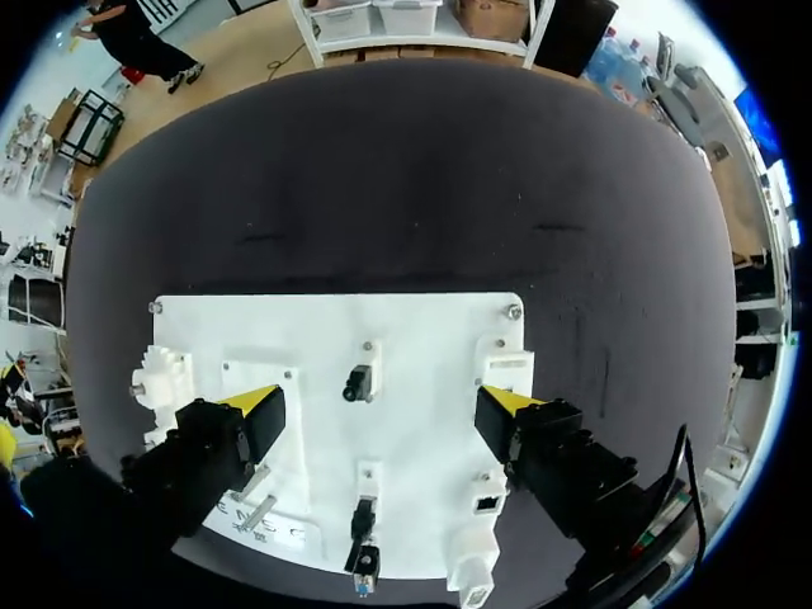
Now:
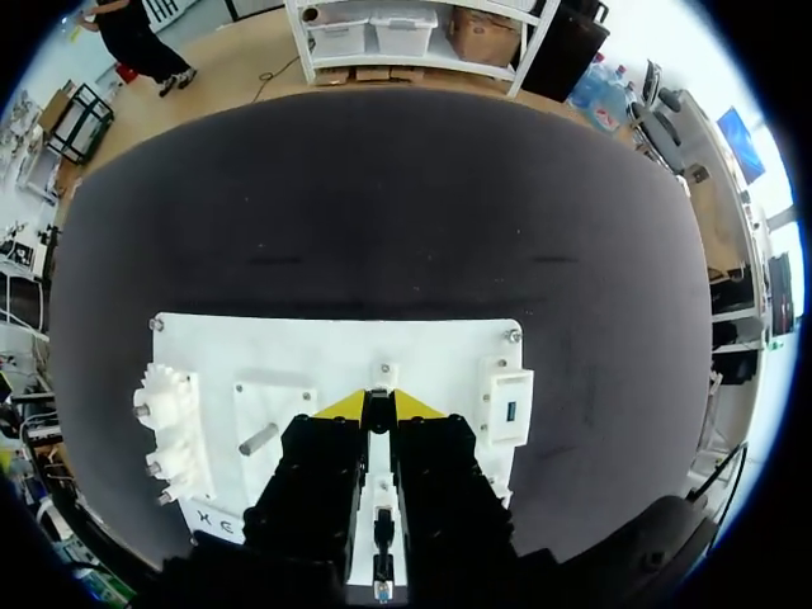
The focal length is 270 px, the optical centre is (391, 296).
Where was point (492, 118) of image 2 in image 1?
[491, 83]
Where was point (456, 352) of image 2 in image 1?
[448, 329]
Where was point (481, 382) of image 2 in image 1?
[475, 365]
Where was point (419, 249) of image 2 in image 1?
[409, 218]
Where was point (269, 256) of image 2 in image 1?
[258, 234]
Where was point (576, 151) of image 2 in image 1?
[585, 117]
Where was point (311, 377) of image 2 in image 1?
[296, 355]
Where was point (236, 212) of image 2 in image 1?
[228, 193]
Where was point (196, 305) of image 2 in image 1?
[191, 286]
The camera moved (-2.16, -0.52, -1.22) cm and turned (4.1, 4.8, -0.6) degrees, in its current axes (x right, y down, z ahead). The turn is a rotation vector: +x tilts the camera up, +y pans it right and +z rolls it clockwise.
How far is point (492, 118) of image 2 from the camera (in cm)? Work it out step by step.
Match in image 1: (491, 83)
Lens distortion: too large to triangulate
Estimated depth ~ 20.5 cm
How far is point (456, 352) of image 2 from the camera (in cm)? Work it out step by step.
Match in image 1: (448, 329)
Lens distortion: small
With the camera's turn undone = (448, 329) rotated by (-4.1, -4.8, 0.6) degrees = (425, 349)
Parallax in x = 425 - 456 = -31 px
Pixels from centre = 425 - 391 = 34 px
Depth = (focal length * move right - pixels from centre * move ahead) / parallax = (270 * (-2.16) - 34 * (-1.22)) / (-31) = (-583.2 - (-41.48)) / (-31) = -541.72 / (-31) = 17.5 cm
